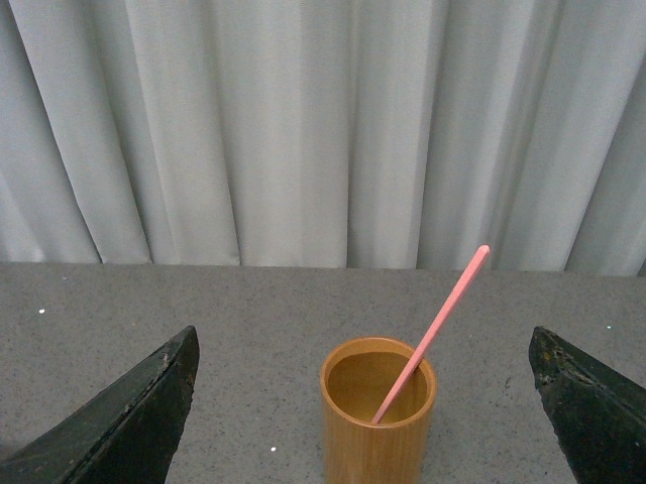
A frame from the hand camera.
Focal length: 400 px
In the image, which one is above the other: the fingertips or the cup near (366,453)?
The fingertips.
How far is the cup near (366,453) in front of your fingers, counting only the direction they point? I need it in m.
About 0.089 m.
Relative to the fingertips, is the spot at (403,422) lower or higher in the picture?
Lower.
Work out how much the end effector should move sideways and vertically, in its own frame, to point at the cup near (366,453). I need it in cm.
Right 2.1 cm, then down 18.8 cm.
